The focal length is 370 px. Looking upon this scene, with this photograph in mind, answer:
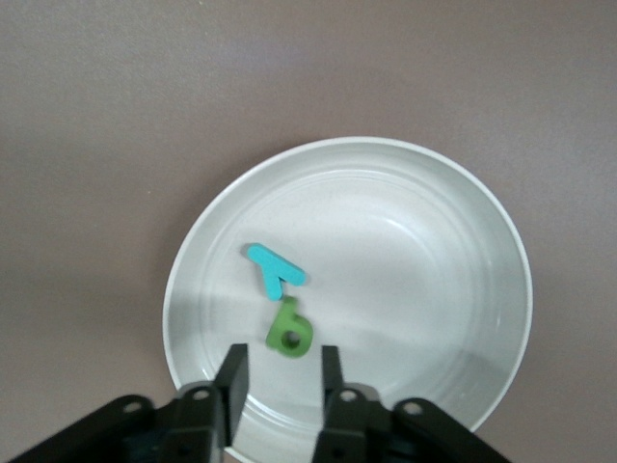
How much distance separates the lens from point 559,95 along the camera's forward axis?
21.0 cm

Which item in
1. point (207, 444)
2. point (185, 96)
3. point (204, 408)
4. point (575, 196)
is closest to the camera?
point (207, 444)

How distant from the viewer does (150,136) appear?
0.194 metres

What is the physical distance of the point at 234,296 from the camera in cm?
20.8

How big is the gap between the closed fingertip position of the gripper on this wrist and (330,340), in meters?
0.061

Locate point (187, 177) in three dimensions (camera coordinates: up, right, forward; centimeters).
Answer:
(3.0, -6.6, 19.9)

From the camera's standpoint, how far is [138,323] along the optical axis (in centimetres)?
21.2

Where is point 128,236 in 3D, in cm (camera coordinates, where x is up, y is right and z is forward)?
(-0.2, -9.9, 20.3)

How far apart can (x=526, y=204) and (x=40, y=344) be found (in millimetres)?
294

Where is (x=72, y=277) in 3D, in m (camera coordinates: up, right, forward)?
(-0.024, -0.131, 0.204)

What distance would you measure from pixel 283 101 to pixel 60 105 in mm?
113

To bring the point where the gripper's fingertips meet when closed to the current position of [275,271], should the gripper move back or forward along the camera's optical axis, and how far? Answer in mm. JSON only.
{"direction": "forward", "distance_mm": 41}

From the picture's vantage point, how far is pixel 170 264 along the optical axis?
0.682ft

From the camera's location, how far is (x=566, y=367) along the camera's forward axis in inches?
9.65

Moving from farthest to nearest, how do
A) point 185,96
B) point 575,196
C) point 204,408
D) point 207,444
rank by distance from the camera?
point 575,196
point 185,96
point 204,408
point 207,444

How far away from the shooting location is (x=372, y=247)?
0.212 meters

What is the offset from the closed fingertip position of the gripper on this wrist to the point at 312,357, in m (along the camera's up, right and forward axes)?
(-0.014, 0.012, 0.057)

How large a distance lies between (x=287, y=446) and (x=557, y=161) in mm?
233

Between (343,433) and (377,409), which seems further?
(377,409)

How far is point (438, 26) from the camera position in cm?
19.7

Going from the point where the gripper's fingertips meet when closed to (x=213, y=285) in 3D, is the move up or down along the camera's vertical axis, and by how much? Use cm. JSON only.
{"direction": "up", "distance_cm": 3.1}

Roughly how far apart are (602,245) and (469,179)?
116 mm

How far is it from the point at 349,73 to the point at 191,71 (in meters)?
0.082

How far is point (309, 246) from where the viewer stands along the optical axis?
0.682ft

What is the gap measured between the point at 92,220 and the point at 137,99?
0.068m

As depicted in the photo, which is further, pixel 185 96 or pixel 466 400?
pixel 466 400

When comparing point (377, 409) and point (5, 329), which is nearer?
point (377, 409)
